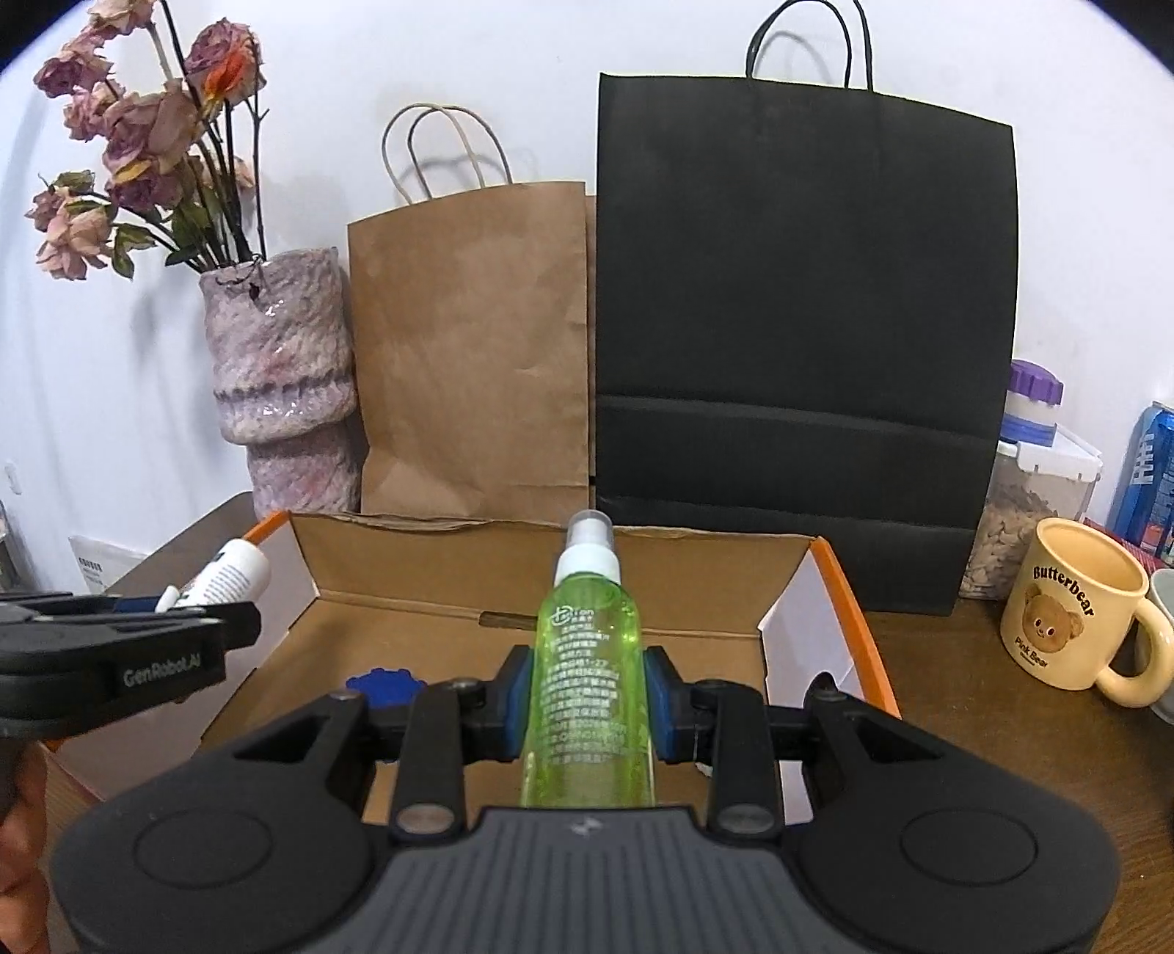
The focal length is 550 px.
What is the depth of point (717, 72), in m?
0.29
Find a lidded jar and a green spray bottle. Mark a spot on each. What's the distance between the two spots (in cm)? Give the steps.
Lidded jar: at (1035, 469), depth ≈ 26.0 cm
Green spray bottle: at (588, 676), depth ≈ 11.2 cm
Offset in the image plane ≈ 29.3 cm
Depth offset = 26.0 - 11.2 = 14.8 cm
Straight-line distance = sqrt(offset in the image plane^2 + depth offset^2) = sqrt(29.3^2 + 14.8^2) = 32.8 cm
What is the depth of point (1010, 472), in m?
0.27
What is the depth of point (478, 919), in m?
0.04
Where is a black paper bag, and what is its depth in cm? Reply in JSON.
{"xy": [800, 329], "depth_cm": 27.1}
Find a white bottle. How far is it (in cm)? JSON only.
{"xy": [228, 577], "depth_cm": 19.1}
